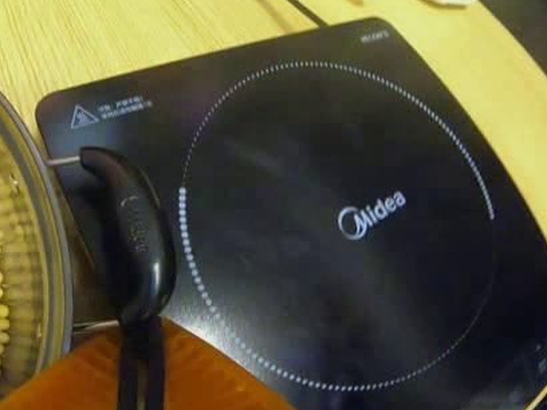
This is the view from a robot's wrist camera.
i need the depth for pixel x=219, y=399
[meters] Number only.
0.096
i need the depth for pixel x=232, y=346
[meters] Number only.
0.144
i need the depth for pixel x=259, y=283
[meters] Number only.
0.155
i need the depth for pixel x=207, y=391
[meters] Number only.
0.099
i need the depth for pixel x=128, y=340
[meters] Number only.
0.118
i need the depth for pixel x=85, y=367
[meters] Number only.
0.101
